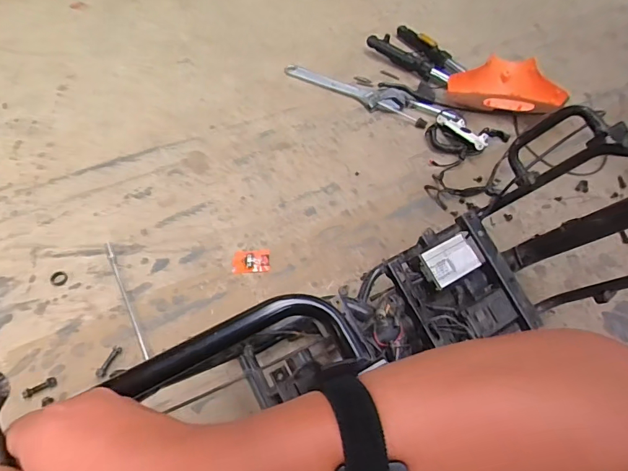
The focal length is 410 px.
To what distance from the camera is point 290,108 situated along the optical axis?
1.098 meters

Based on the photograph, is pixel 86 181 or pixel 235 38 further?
pixel 235 38

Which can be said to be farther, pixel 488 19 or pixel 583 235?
pixel 488 19

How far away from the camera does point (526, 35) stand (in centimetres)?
132.2

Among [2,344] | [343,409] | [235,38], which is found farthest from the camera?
[235,38]

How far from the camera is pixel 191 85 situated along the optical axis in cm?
113.5

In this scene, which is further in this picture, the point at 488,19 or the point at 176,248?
the point at 488,19

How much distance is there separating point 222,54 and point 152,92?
0.781 feet

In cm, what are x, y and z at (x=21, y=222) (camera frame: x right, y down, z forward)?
(-62.8, -2.7, 87.9)

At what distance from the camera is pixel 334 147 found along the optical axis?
40.63 inches

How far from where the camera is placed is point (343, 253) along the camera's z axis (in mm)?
858

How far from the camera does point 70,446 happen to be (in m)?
0.195

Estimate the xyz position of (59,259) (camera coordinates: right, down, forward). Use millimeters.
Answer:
(-516, 50, 828)

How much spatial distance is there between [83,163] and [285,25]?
0.776 meters

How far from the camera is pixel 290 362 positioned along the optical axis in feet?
1.943

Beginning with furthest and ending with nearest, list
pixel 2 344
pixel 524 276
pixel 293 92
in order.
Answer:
pixel 293 92, pixel 524 276, pixel 2 344

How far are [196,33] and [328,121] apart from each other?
537mm

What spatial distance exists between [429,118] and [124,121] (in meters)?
0.785

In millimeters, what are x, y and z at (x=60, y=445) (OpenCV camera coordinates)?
(-122, 101, 196)

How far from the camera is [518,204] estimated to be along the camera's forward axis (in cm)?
96.0

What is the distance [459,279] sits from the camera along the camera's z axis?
721 mm

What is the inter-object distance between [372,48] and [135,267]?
0.894 metres

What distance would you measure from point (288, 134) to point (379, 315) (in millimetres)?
581
